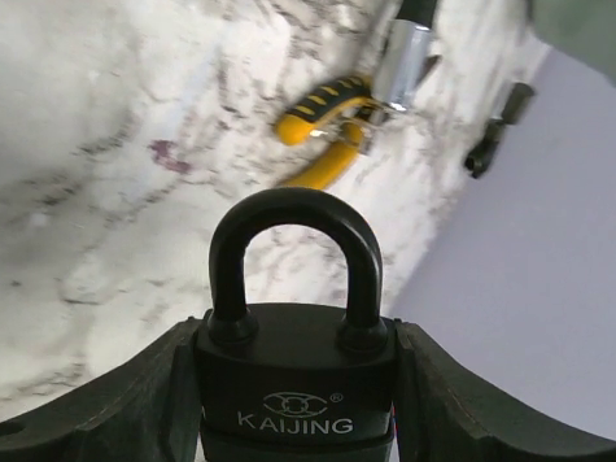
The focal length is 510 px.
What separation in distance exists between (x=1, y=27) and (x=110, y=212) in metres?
0.068

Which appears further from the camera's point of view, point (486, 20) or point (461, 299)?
point (461, 299)

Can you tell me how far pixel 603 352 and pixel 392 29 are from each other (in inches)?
23.14

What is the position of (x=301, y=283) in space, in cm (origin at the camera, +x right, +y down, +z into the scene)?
(-0.5, 3.8, 36.4)

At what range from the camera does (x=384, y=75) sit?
0.804ft

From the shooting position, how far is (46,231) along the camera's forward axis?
0.155 meters

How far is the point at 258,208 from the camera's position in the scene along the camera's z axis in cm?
12.1

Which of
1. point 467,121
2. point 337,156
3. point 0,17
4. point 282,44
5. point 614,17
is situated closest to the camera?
point 0,17

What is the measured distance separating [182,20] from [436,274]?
0.629 metres

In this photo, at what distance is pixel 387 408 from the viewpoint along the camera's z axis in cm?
13.5

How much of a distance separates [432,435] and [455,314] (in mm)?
660

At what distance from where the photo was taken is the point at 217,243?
0.126 meters

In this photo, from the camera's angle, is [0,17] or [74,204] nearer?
[0,17]

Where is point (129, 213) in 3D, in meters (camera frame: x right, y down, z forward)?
(-0.063, -0.006, 0.181)

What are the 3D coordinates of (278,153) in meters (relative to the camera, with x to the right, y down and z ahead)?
(-0.014, -0.036, 0.245)

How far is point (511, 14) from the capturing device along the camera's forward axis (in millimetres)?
459

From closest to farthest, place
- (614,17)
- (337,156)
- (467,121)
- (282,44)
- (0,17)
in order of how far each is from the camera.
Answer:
(0,17) < (282,44) < (337,156) < (614,17) < (467,121)

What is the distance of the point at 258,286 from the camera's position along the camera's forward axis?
30.5 cm

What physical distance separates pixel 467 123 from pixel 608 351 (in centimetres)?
36.8

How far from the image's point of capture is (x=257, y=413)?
0.132 meters

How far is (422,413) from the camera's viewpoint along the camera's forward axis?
0.321ft

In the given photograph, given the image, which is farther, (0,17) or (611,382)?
(611,382)

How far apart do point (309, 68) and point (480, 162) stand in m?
0.433
